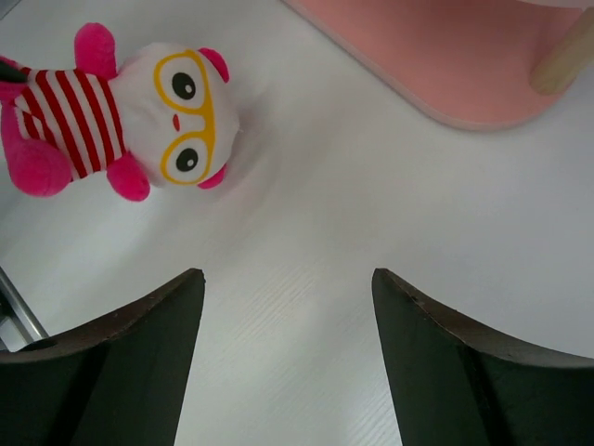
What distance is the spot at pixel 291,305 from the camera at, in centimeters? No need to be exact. approx. 37 cm
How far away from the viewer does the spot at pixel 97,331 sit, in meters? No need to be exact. approx. 0.08 m
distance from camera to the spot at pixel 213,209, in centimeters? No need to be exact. approx. 40 cm
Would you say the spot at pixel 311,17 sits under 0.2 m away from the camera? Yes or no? no
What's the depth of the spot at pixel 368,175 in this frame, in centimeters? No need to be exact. approx. 37 cm
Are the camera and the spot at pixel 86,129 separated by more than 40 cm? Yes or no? no
